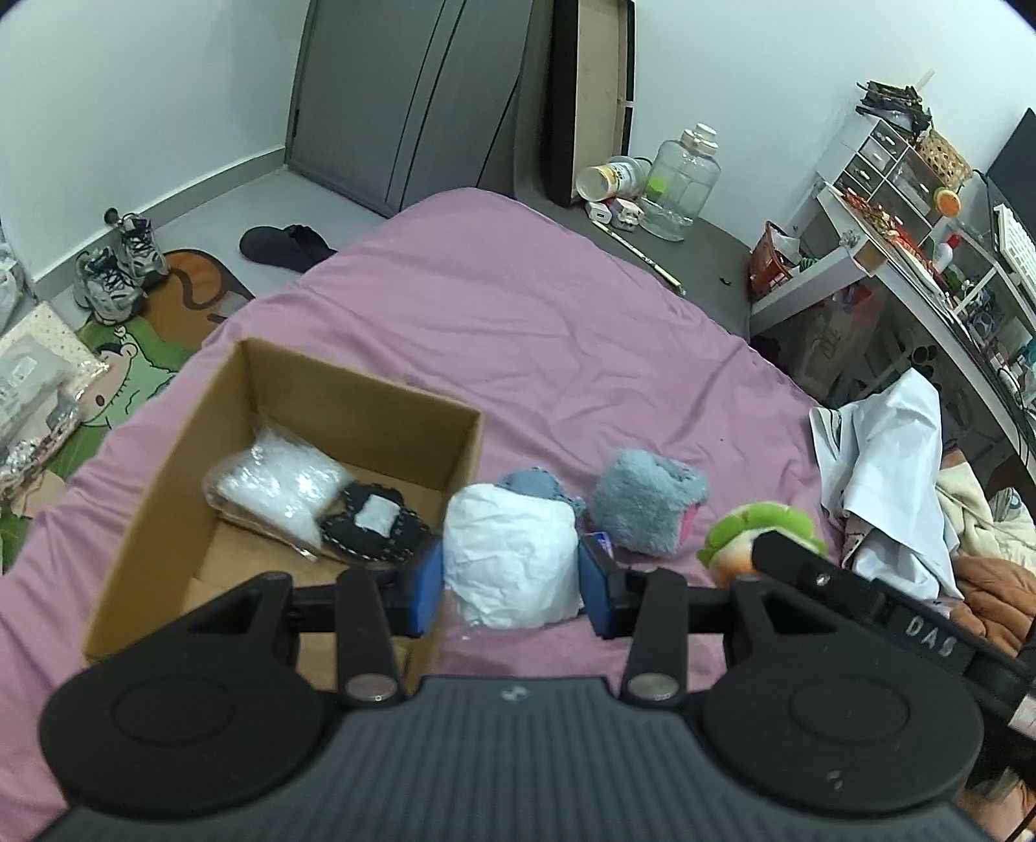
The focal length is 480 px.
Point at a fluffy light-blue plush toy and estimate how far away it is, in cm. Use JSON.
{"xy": [645, 498], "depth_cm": 30.6}
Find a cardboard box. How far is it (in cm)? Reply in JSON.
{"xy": [408, 440], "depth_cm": 28.9}
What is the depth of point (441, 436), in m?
0.283
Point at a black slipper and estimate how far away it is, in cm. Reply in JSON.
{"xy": [296, 247], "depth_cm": 99.9}
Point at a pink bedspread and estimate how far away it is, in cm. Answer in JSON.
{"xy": [472, 299], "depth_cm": 45.6}
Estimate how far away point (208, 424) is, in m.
0.229
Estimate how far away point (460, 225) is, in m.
0.521
